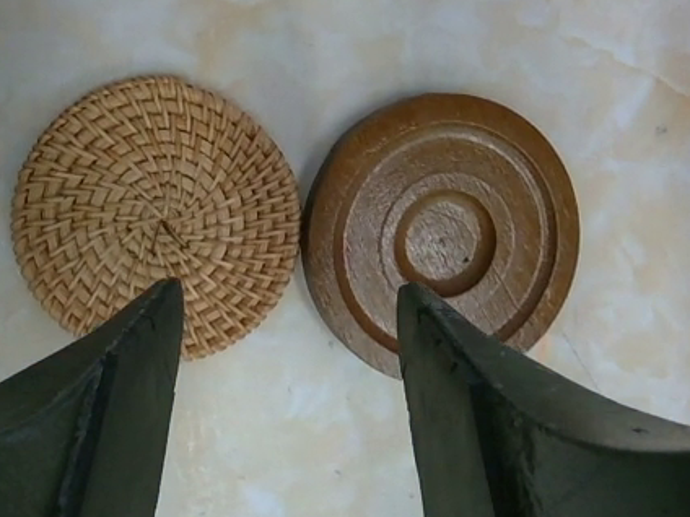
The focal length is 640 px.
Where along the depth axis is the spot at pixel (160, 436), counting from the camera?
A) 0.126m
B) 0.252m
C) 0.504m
A)
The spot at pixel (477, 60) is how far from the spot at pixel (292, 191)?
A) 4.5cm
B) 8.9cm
B)
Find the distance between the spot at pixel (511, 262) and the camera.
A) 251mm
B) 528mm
A)
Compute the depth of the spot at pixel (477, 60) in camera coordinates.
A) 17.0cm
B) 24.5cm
B)
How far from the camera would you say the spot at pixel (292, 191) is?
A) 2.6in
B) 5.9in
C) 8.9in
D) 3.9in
C)
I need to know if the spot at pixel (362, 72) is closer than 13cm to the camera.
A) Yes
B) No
B)
